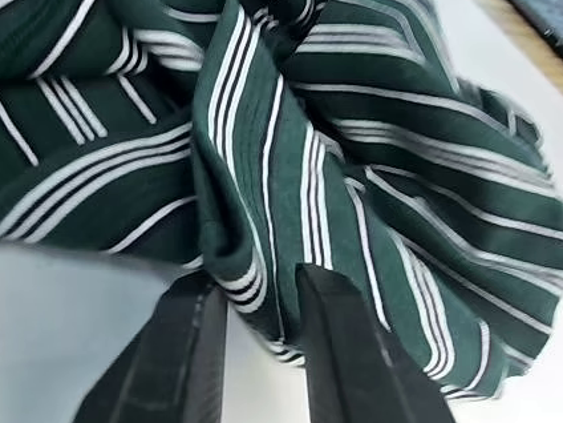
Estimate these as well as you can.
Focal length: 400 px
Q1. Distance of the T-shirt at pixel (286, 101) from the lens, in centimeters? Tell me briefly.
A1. 14.7 cm, roughly.

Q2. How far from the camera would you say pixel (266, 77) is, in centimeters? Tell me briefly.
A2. About 14.5 cm from the camera.

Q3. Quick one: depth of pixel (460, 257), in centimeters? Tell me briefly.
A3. Close to 15.5 cm.

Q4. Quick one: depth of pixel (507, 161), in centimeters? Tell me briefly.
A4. Maybe 15.9 cm.

